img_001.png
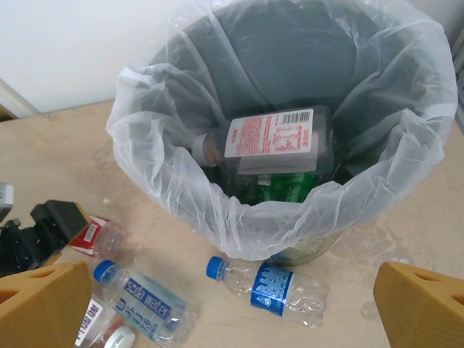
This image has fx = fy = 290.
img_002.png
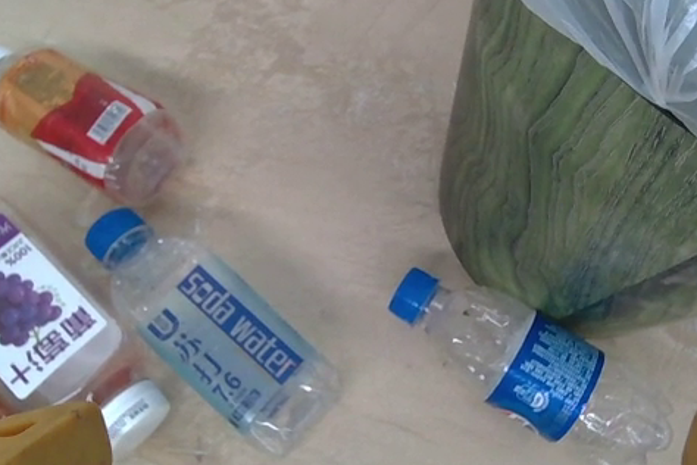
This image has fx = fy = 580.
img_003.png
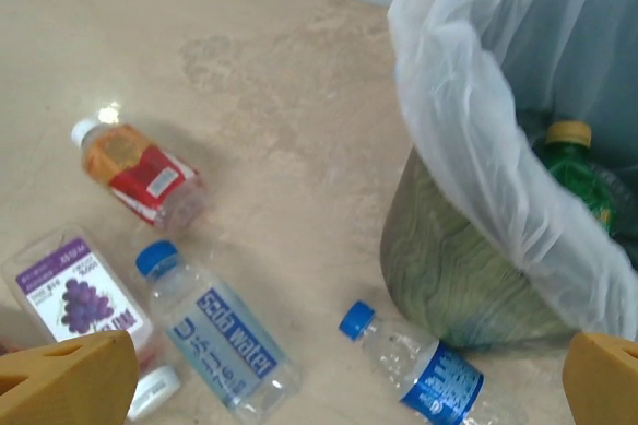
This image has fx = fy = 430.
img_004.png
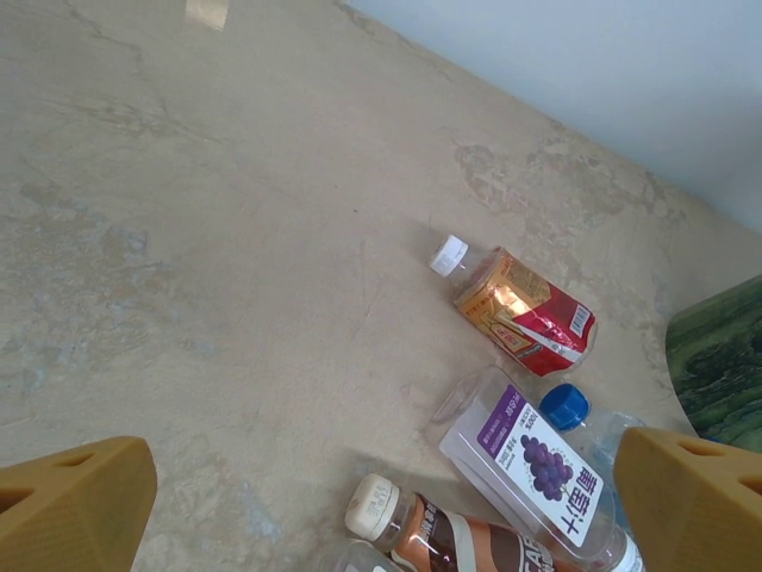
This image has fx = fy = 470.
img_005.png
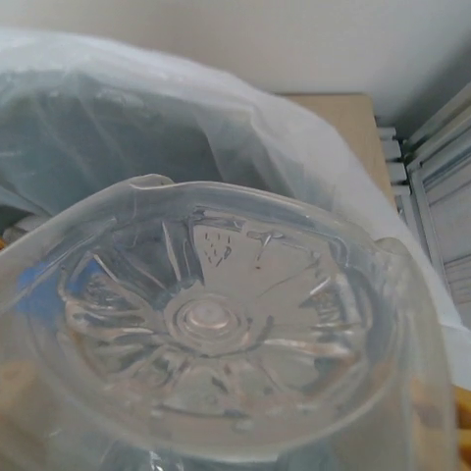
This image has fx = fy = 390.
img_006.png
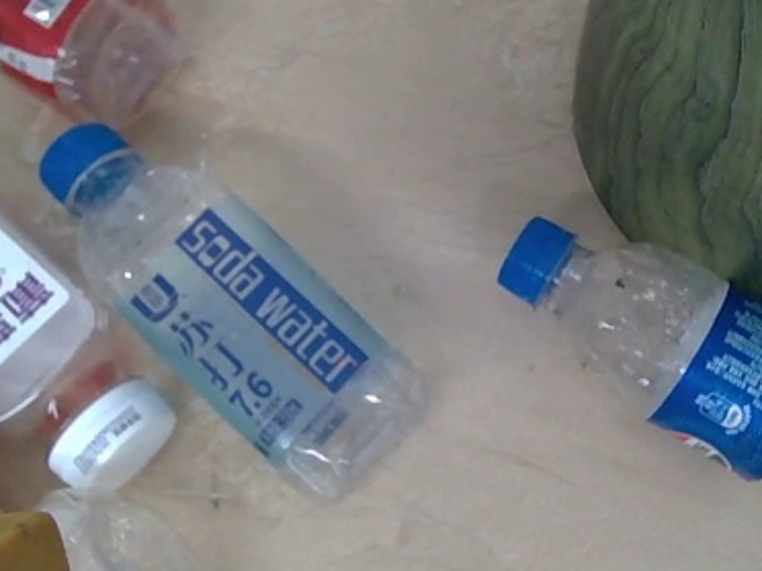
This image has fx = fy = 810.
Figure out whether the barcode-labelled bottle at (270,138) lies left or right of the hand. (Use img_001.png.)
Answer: right
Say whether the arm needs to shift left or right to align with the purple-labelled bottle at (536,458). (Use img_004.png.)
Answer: right
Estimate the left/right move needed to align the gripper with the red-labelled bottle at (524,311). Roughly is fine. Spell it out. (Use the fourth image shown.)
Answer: right: one hundred four millimetres
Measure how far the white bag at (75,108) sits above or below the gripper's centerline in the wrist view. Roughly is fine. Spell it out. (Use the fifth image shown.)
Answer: up: fifty millimetres
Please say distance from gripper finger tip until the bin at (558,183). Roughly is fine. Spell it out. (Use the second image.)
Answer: one hundred thirty-five millimetres
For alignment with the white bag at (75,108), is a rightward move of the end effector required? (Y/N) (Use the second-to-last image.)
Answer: N
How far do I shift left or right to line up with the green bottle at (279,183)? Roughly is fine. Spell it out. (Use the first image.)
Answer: right: fifty-one millimetres
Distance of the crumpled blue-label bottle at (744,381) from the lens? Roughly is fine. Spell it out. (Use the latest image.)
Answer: two hundred fifty-seven millimetres
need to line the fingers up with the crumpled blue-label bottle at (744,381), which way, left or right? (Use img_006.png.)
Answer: right
